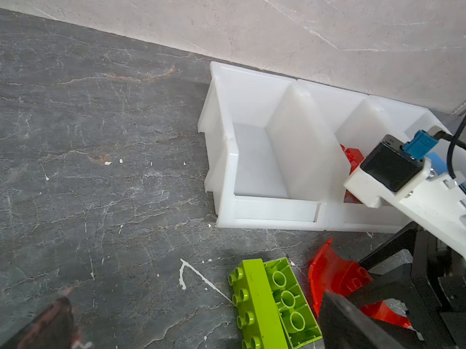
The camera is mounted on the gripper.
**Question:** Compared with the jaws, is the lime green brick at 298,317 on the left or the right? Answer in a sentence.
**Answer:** In this image, the lime green brick at 298,317 sits on the gripper's right.

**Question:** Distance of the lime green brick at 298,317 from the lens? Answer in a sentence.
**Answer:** The lime green brick at 298,317 has a depth from the camera of 21.4 centimeters.

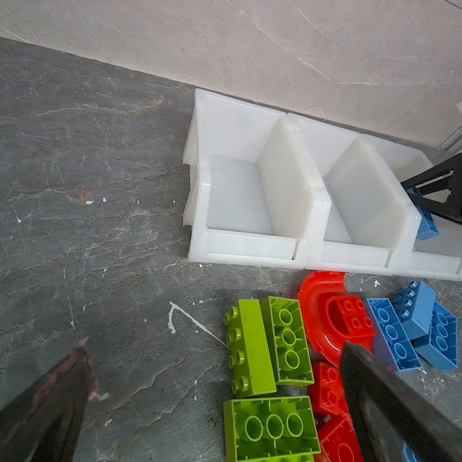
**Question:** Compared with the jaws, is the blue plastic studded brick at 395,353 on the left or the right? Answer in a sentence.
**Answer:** In this image, the blue plastic studded brick at 395,353 sits on the gripper's right.

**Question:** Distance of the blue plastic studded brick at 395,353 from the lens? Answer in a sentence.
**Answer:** The blue plastic studded brick at 395,353 has a depth from the camera of 24.4 centimeters.

